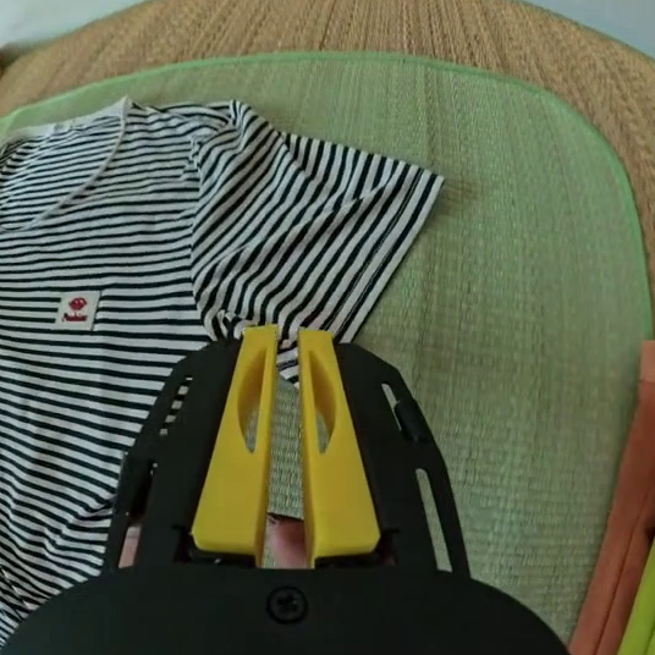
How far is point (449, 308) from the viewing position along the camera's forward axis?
0.261 metres

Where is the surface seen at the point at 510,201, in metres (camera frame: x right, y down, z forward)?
(0.172, -0.117, 0.286)

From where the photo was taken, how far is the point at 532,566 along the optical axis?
20.2 centimetres

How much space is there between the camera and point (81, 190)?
0.320 metres

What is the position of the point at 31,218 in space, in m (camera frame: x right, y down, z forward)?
(-0.377, -0.148, 0.324)

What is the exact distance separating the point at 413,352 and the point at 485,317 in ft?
0.220

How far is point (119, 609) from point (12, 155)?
0.655 metres

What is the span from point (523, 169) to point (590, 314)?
0.153 metres

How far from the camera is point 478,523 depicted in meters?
0.216

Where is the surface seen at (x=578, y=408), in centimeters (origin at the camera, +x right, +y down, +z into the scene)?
(20.5, 6.2, 23.4)

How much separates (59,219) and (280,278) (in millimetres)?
292

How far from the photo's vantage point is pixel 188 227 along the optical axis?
0.292 m

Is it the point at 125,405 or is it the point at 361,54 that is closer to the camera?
the point at 125,405

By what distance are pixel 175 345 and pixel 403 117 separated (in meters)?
0.314

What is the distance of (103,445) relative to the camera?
0.241 m

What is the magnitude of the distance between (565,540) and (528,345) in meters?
0.161

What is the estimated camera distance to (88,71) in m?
0.415

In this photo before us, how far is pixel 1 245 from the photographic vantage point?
1.038ft

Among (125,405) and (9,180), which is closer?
(125,405)

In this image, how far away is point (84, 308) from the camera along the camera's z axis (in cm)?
28.0
